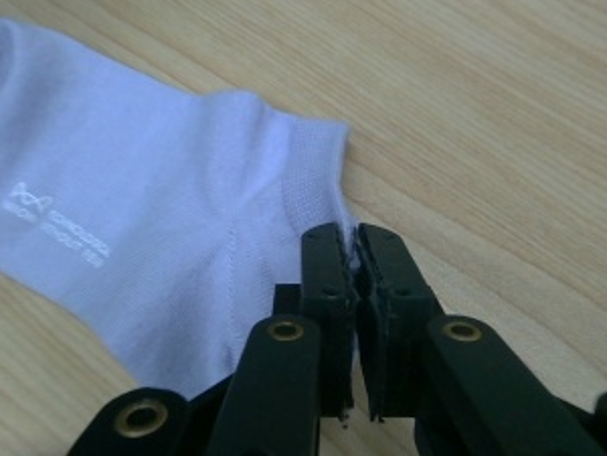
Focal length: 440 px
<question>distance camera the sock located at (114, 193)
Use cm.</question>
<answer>12.7cm</answer>
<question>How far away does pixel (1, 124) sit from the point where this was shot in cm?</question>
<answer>13.6cm</answer>
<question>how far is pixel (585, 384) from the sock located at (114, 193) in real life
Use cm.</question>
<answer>13.3cm</answer>
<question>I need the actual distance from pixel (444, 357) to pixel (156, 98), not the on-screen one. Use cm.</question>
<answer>12.7cm</answer>
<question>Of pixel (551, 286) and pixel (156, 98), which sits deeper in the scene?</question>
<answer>pixel (156, 98)</answer>
